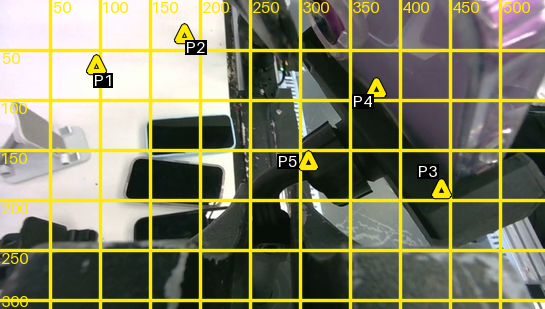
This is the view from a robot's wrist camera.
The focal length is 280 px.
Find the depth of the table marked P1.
Around 0.521 metres.
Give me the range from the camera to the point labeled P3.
Looks like 0.067 metres.
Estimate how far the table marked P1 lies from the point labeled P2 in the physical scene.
Looks like 0.186 metres.
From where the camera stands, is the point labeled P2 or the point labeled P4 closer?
The point labeled P4, I think.
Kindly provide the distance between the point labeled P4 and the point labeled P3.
It's about 0.030 metres.
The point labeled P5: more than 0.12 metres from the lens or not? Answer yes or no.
No.
